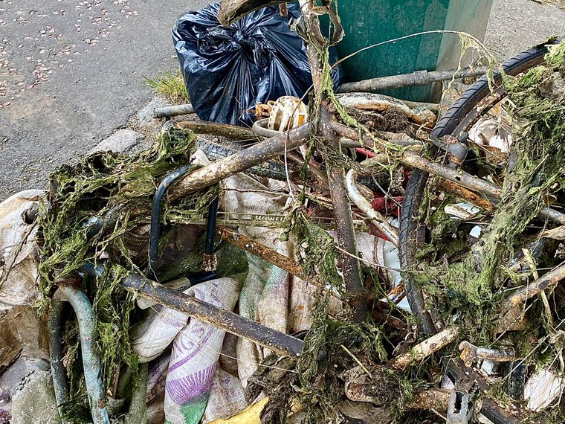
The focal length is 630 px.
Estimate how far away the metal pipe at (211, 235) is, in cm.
229.5
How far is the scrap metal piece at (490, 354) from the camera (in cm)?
196.6
